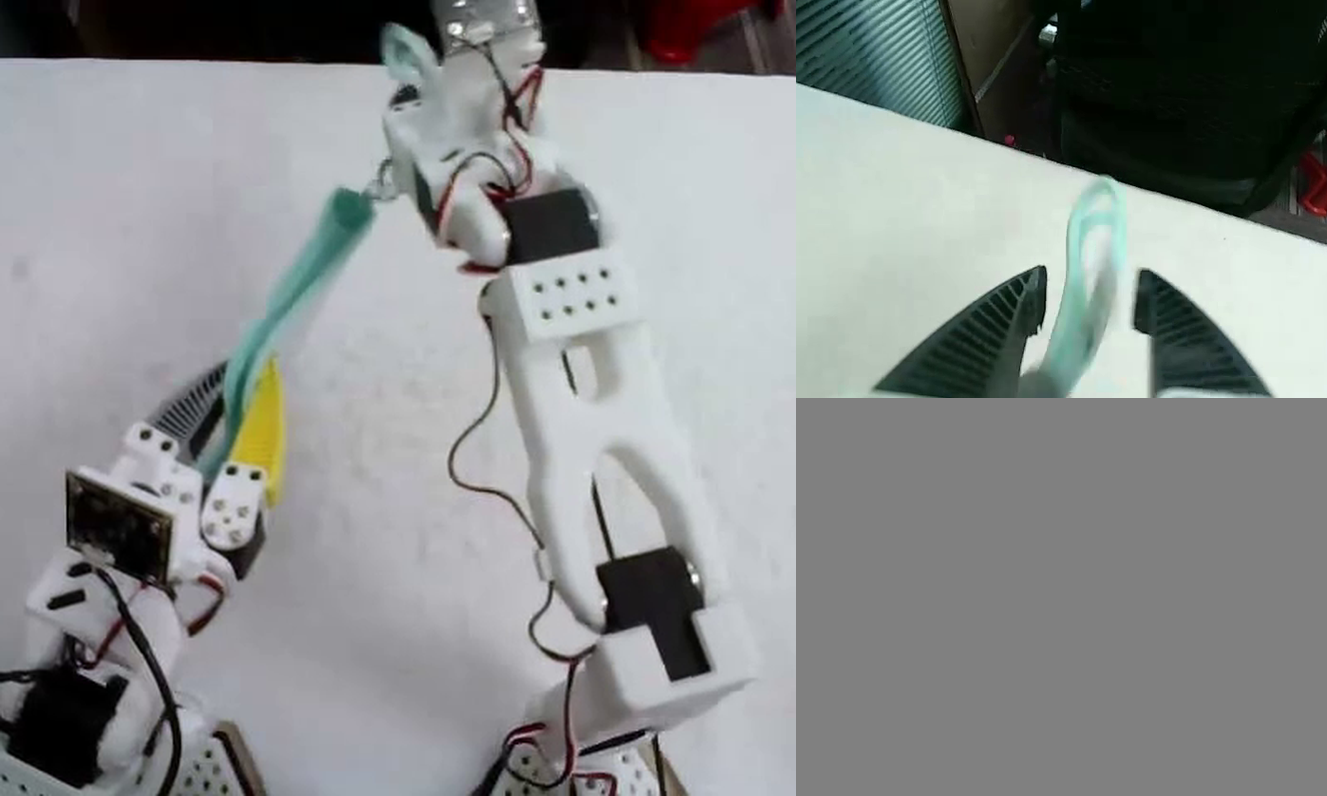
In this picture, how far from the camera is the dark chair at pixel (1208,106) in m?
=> about 0.573 m
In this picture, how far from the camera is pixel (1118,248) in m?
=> about 0.370 m
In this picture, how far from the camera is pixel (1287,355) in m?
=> about 0.331 m
